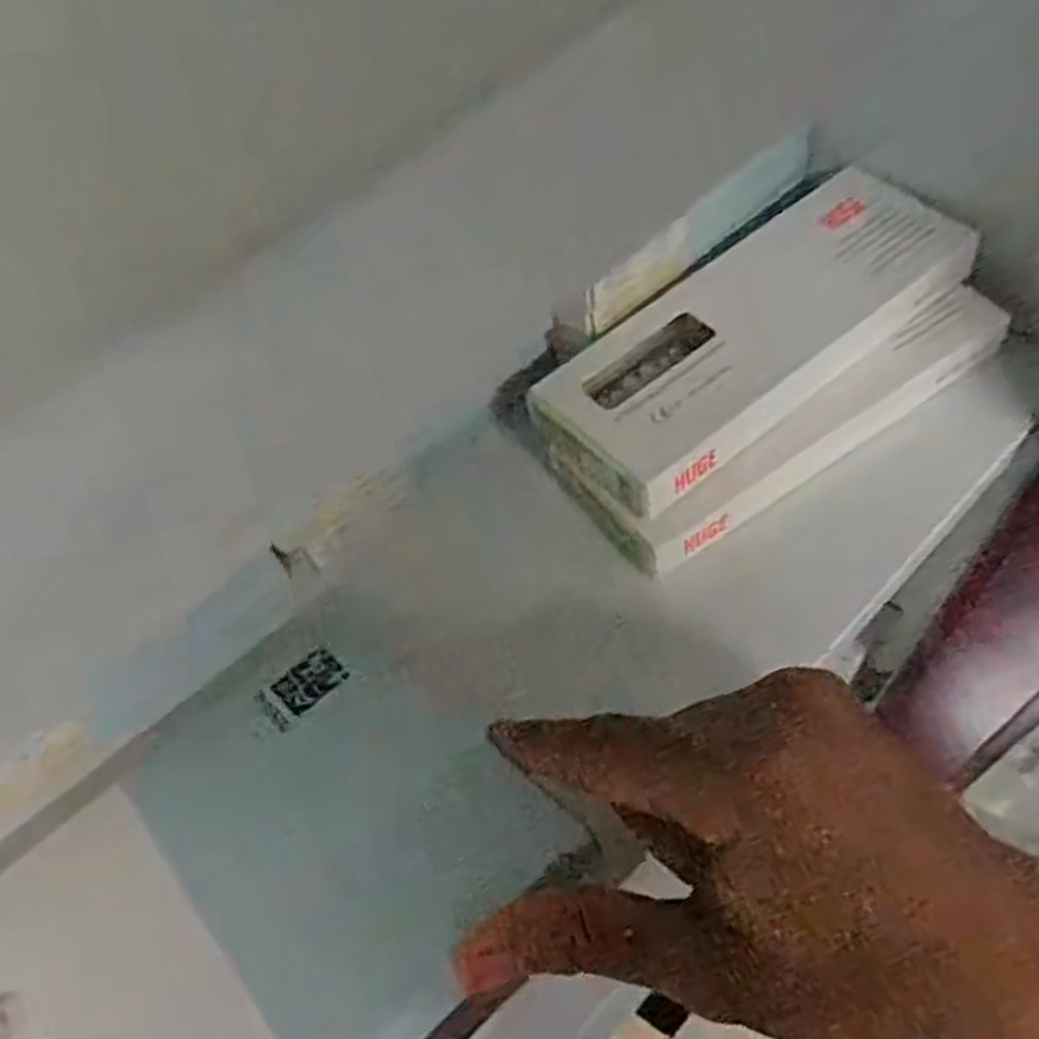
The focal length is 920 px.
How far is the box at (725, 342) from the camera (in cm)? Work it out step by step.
Edge pixels: (581, 469), (931, 204)
Actual size: about 16.9 cm
Size in pixels = sqrt((931 - 581)^2 + (469 - 204)^2) = 439 px
Distance = focal length * actual size / size in pixels = 920 * 16.9 / 439 = 35.4 cm
